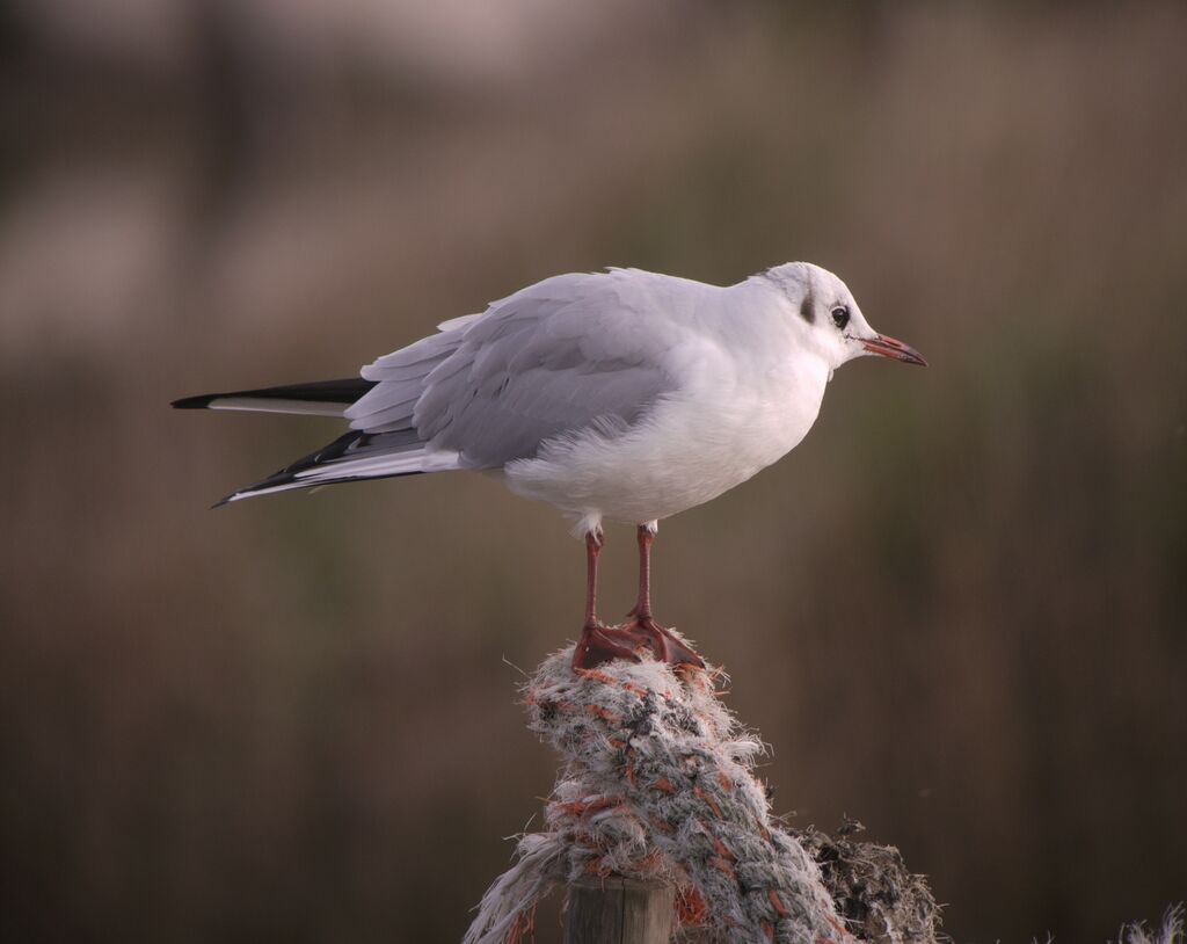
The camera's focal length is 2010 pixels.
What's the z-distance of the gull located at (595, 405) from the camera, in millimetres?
910 mm.
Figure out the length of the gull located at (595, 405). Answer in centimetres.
34 cm.
